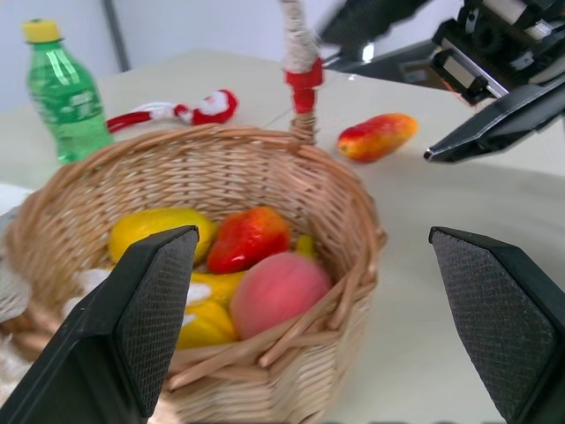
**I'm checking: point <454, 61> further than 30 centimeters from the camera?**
Nope

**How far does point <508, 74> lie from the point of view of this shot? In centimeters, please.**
16.8 centimeters

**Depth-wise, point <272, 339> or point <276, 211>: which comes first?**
Point <272, 339>

